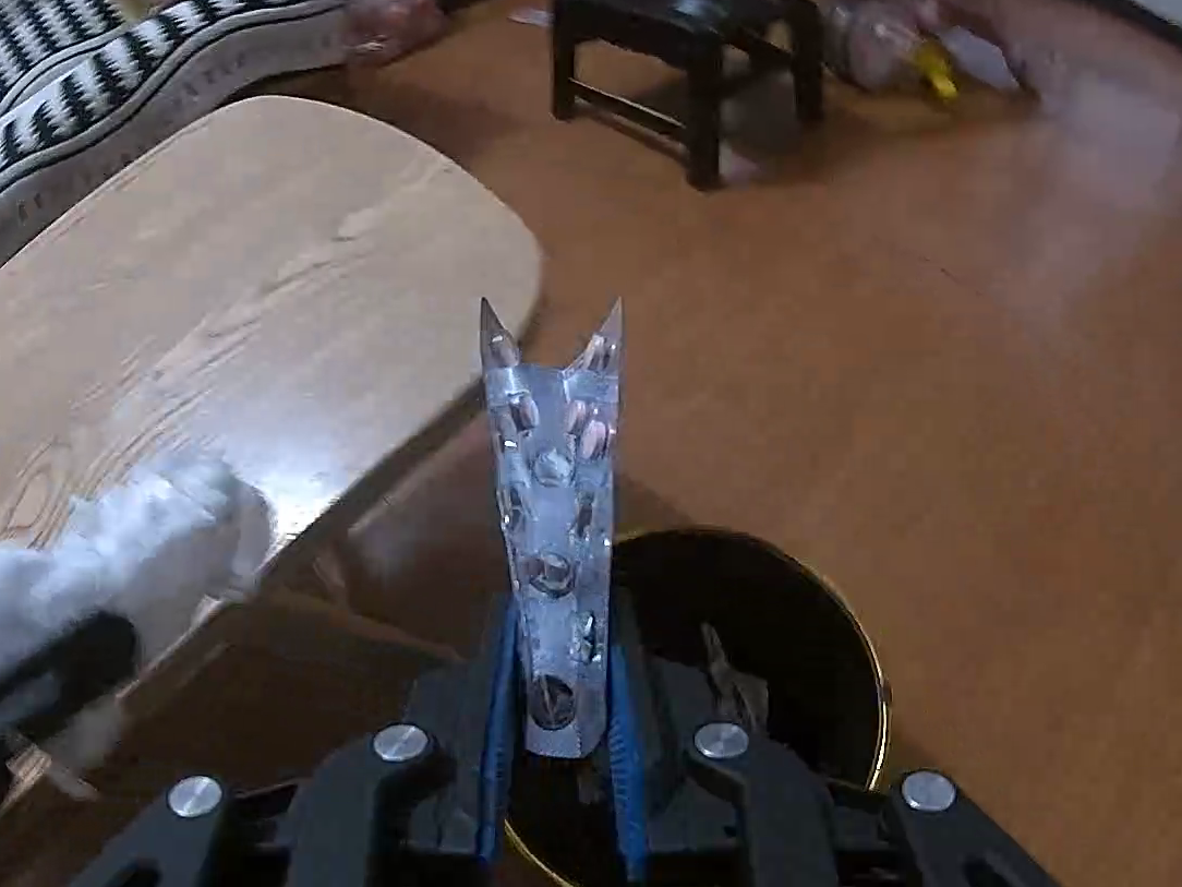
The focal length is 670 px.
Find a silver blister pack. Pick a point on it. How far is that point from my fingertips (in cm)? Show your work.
Where the fingertips would meet: pixel (566, 635), depth ≈ 12.9 cm
Silver blister pack: pixel (557, 489), depth ≈ 11.4 cm
Ahead = object depth - fingertip depth = 11.4 - 12.9 = -1.5 cm
Right of the fingertips ≈ -0.2 cm
Down from the fingertips ≈ -3.0 cm
Distance = √(ahead² + right² + down²) = √((-1.5)² + (-0.2)² + (-3.0)²) = 3.4 cm
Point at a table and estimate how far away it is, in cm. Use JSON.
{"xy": [208, 282], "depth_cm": 34.8}
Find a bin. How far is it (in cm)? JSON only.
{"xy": [787, 610], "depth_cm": 41.7}
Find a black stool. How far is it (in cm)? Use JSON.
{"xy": [689, 31], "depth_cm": 84.8}
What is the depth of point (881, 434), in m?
0.719
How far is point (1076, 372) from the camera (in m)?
0.715
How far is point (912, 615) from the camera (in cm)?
59.6
